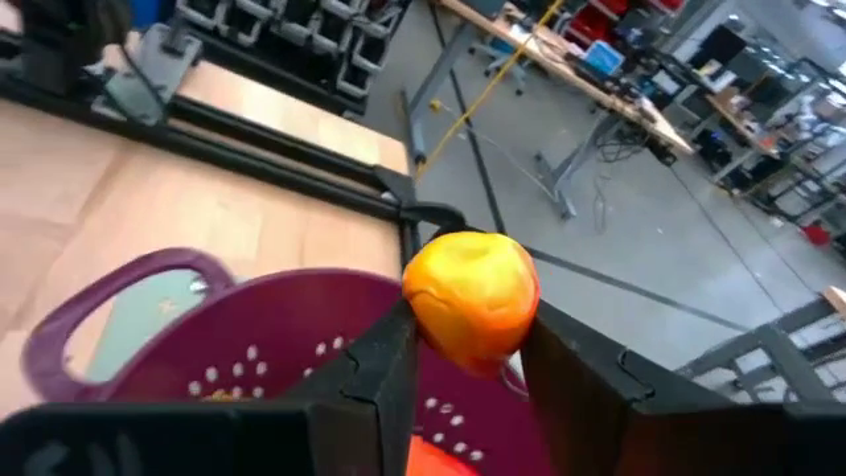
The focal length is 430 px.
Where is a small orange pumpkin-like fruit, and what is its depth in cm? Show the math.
Location: (471, 288)
Edge pixels: (421, 250), (524, 336)
Span in pixels = sqrt((524 - 421)^2 + (336 - 250)^2) = 134 px
True span ≈ 2.9 cm
Depth = focal length * true span / span in pixels = 430 * 2.9 / 134 = 9.3 cm
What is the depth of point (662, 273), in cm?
309.2
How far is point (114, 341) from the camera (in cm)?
16.5
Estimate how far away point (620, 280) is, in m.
2.67
